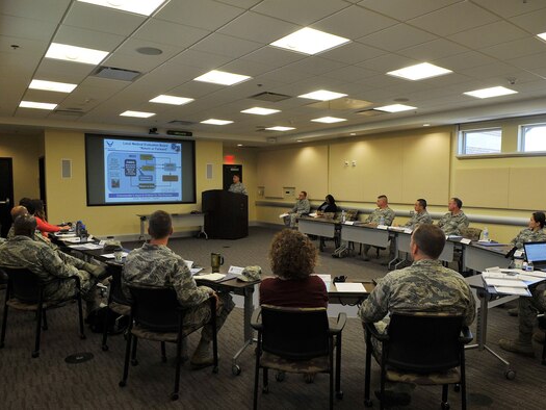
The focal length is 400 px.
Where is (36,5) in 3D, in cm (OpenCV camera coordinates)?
(-183, -155, 308)

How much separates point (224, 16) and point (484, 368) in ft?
11.7

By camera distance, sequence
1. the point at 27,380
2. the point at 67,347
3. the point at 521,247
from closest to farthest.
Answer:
the point at 27,380
the point at 67,347
the point at 521,247

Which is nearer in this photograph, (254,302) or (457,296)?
(457,296)

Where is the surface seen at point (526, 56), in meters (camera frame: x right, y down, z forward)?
(2.77, -1.62, 4.32)

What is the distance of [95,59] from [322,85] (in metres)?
2.98

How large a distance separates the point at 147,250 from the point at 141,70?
298 centimetres

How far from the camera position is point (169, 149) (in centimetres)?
1052

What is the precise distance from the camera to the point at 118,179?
9826mm

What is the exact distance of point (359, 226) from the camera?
7.41 metres

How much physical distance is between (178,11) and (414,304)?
2822 millimetres

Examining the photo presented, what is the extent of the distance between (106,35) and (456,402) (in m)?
4.20

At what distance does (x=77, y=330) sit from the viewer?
3946 millimetres

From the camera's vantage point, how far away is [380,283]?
7.60 ft

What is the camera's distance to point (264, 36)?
3.78 meters

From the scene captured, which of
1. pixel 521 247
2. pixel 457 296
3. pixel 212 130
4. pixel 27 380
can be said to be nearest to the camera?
pixel 457 296

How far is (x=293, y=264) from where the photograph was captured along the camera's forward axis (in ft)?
7.79

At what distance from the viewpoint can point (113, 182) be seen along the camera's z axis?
9.78 meters

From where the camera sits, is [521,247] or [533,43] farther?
[521,247]

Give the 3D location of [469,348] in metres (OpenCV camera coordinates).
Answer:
(1.71, 1.24, 3.44)

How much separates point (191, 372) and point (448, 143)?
7.25 meters

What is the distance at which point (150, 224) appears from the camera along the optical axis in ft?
9.29
